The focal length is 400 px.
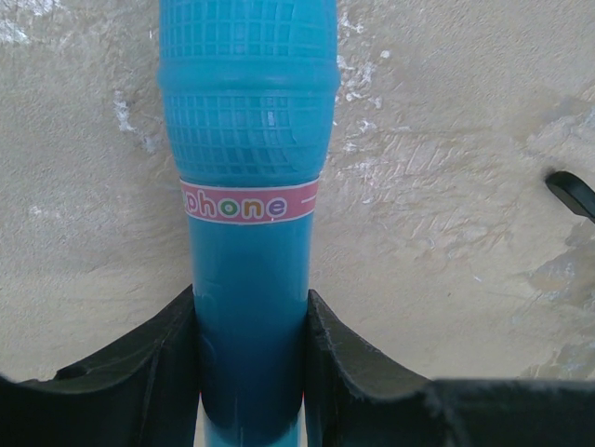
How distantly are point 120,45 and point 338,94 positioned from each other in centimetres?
7.1

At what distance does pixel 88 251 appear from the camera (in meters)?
0.14

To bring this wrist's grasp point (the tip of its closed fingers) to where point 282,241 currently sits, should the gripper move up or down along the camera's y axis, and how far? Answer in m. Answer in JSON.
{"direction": "up", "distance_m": 0.021}

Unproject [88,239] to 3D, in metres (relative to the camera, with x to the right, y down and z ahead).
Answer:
(-0.077, 0.006, 0.143)

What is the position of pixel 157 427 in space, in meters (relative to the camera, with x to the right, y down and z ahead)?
(-0.028, 0.041, 0.078)

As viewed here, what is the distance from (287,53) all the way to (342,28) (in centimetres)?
5.3

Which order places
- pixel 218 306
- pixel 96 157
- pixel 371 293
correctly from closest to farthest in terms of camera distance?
pixel 218 306, pixel 96 157, pixel 371 293

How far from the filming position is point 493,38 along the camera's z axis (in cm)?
14.3

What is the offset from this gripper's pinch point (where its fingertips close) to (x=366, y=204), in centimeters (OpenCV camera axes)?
(4.4, -3.3, 1.6)

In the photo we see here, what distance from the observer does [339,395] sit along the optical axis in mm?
64

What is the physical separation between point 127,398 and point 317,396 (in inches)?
1.67

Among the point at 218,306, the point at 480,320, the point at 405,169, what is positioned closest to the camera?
the point at 218,306

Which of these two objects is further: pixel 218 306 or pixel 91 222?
pixel 91 222

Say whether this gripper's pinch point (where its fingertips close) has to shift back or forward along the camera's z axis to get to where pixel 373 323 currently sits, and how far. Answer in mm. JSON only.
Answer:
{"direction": "forward", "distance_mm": 50}

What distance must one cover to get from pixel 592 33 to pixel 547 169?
0.171 ft

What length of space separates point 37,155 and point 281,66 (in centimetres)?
9.1

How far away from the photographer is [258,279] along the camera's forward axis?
10.3 centimetres

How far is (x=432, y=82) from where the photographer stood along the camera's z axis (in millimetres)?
145

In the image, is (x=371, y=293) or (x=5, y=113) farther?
(x=371, y=293)

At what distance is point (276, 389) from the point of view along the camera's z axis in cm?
11.6

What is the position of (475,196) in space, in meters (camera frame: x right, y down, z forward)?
(0.076, -0.012, 0.174)

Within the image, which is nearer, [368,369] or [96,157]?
[368,369]

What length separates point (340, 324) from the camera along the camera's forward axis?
0.336 feet

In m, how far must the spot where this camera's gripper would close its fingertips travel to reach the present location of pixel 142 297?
0.05

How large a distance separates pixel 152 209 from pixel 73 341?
71 millimetres

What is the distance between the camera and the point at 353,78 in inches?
5.43

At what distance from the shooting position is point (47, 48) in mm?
112
